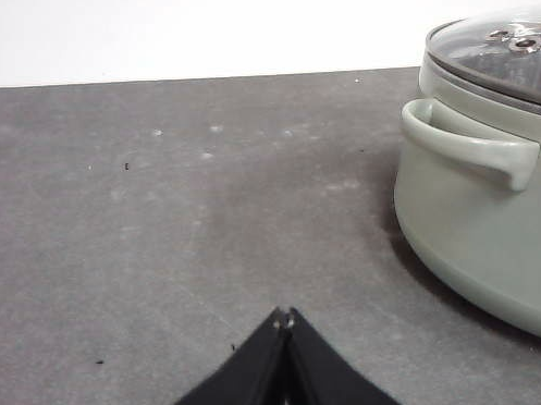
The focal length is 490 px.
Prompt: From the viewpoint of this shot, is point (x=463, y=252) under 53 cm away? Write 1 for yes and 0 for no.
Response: 1

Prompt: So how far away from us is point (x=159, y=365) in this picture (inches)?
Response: 10.4 in

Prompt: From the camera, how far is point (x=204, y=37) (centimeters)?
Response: 69.7 cm

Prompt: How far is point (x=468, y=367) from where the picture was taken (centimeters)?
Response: 26.1 cm

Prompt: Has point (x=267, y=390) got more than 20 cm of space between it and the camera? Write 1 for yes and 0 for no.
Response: 0

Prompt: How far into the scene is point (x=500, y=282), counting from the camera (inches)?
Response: 10.1 in

